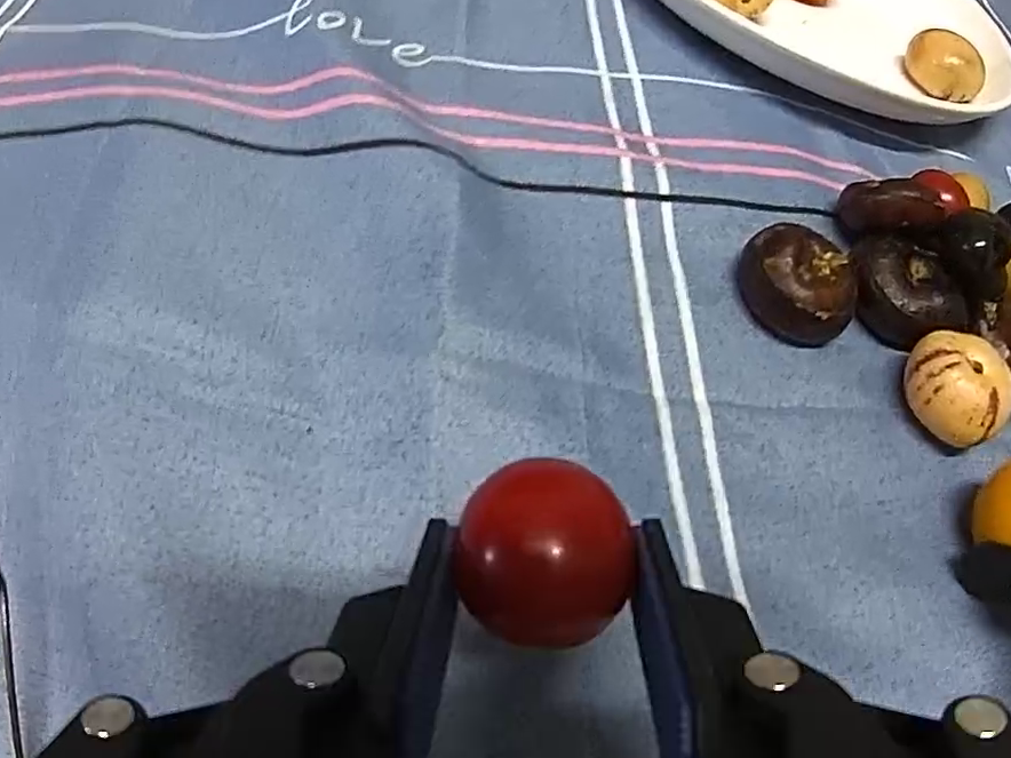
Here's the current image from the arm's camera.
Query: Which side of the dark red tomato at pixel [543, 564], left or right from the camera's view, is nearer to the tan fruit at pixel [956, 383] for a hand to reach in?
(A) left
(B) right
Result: B
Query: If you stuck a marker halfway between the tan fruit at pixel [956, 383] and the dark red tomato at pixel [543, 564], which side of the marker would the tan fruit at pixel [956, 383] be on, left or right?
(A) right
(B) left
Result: A
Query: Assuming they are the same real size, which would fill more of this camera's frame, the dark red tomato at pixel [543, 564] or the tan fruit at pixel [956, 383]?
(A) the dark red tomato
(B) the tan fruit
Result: A
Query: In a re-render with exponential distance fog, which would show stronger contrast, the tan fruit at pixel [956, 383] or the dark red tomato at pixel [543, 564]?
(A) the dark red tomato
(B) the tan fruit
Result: A
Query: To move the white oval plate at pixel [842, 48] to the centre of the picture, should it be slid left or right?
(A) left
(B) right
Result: A
